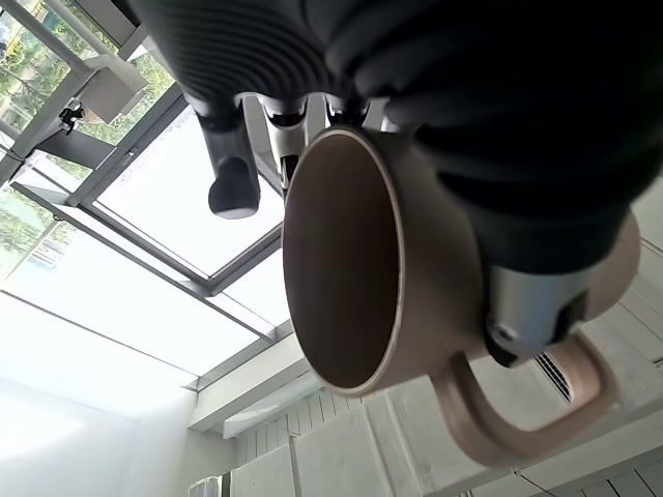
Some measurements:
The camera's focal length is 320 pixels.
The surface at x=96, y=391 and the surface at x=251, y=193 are 2.73 m apart.
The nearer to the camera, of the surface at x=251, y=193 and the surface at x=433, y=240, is the surface at x=433, y=240.
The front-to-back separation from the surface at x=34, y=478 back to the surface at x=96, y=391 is 0.56 m.
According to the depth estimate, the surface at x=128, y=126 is 1.75 m from the camera.
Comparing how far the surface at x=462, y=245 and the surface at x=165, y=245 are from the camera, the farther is the surface at x=165, y=245.
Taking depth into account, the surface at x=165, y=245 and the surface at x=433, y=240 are 2.54 m apart.
